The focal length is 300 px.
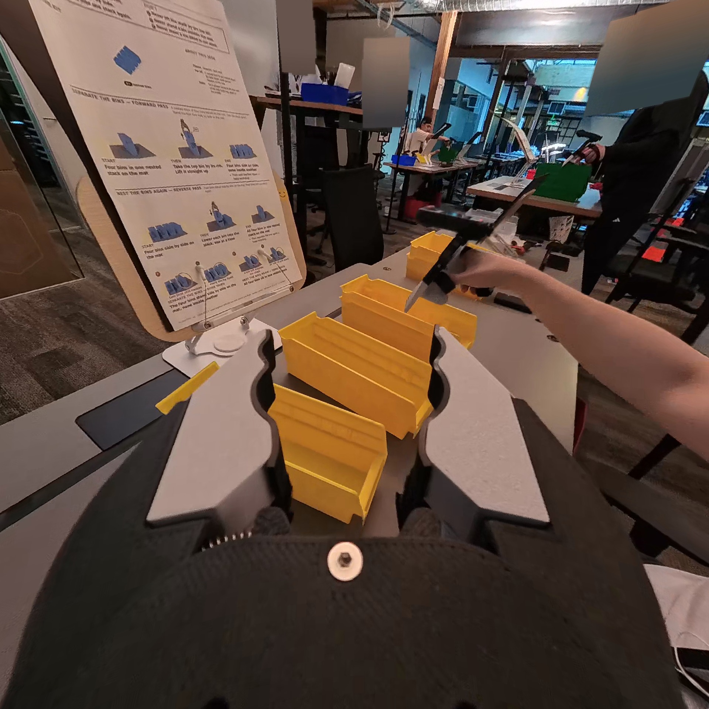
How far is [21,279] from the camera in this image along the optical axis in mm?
1987

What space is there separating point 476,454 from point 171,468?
0.073m

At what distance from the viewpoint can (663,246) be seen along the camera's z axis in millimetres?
3005

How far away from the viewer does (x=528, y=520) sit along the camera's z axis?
0.196 feet

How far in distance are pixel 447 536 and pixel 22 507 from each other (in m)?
0.540

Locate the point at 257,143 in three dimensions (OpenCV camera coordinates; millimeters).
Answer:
(-172, -374, 527)

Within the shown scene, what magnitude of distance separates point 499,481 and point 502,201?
7.561 feet

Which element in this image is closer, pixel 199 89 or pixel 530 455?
pixel 530 455

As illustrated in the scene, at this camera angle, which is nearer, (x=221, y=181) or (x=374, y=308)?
(x=221, y=181)

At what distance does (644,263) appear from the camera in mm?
1926

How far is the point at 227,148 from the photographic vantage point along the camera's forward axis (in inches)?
19.03

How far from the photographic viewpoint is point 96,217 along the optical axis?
364 millimetres

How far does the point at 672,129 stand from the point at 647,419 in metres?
1.465

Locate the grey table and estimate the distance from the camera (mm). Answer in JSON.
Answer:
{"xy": [510, 345], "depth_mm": 784}

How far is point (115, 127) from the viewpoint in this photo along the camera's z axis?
1.202 feet

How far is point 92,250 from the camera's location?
2.706m

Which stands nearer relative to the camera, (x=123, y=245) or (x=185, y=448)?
(x=185, y=448)

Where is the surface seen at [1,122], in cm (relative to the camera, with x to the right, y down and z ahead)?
(-198.0, -130.0, 166.9)
